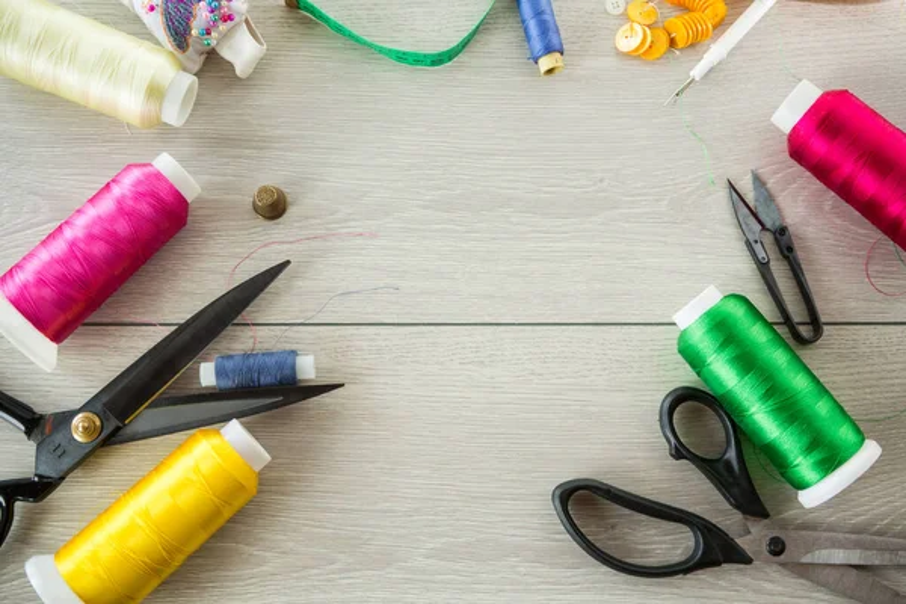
Measured from the camera, the small blue thread spool at [257, 370] is 70.7 cm away.
The true length of the scissors handle at [698, 526], not its pixel size, is 11.4 cm.
The true length of the green thread spool at [773, 396], not its pixel size, is 13.4 cm.
